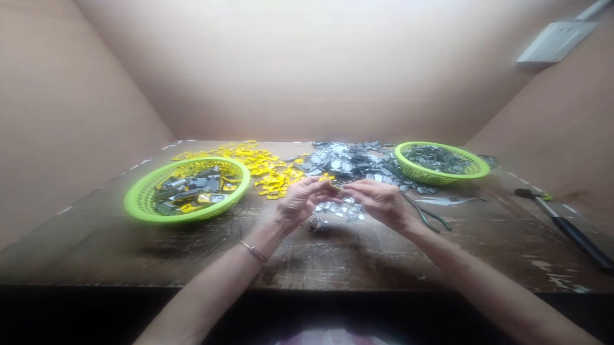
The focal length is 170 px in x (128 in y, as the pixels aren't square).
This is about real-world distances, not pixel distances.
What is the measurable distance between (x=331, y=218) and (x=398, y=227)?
0.152 metres

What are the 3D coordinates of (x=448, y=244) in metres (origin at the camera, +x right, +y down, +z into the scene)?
(0.192, 0.129, 0.216)

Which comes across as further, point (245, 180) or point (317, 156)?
point (317, 156)

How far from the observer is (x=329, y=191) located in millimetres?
311

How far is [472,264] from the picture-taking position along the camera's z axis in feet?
0.651

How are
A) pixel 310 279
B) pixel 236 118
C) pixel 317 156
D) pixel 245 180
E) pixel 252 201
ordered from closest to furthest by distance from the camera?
pixel 310 279, pixel 245 180, pixel 252 201, pixel 317 156, pixel 236 118

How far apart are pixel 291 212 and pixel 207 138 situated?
63.0cm

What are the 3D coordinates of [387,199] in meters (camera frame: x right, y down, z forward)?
(0.115, 0.051, 0.232)

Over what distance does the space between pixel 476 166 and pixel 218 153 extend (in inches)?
31.48

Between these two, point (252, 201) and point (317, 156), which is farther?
point (317, 156)

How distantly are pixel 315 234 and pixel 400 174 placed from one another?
347mm

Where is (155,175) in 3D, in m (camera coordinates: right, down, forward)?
(-0.345, 0.010, 0.381)

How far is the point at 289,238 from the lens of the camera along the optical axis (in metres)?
0.316

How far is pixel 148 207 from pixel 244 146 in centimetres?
39.6

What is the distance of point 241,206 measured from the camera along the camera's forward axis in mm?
391

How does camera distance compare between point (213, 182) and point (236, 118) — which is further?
point (236, 118)

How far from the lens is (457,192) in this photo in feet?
1.434

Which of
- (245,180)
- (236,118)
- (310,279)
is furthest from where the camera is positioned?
(236,118)

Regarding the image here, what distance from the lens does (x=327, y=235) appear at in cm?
32.4

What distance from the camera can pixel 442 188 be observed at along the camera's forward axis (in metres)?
0.448

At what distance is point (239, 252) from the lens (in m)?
0.223

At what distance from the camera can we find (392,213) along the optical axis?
0.230 meters

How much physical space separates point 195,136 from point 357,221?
0.724 m
